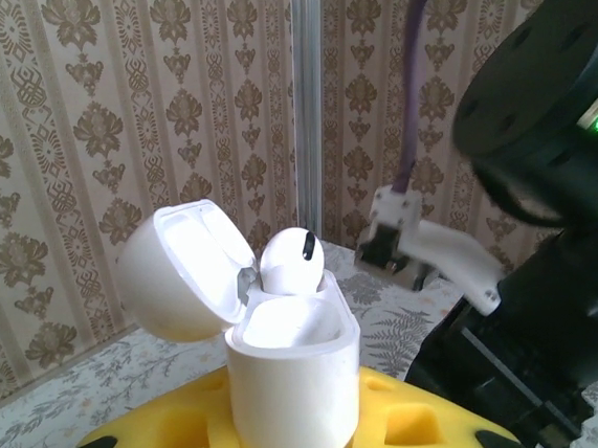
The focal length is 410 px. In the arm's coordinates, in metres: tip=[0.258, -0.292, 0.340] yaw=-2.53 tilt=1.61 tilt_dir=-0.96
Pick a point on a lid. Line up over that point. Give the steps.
Lid: pixel (186, 264)
Where the gripper would land: (295, 388)
Offset right in the image ≈ -0.015 m
Offset up in the image ≈ -0.019 m, ignoring height (the point only appears above the landing spot because of the viewpoint)
Image right, in the arm's axes = (cos(yaw), sin(yaw)) = (cos(-2.53), sin(-2.53)) = (-0.819, -0.574)
Image up, in the arm's axes = (-sin(yaw), cos(yaw)) = (0.574, -0.819)
Move = offset right · image right + offset up · image up = -0.015 · (-0.819, -0.574) + (-0.019) · (0.574, -0.819) = (0.001, 0.024) m
Goal = tip + move = (0.258, -0.292) + (0.001, 0.024) = (0.259, -0.268) m
Distance to move = √(0.001² + 0.024²) = 0.024 m
Lined up already (within 0.02 m)? 0.024 ≥ 0.02, so no
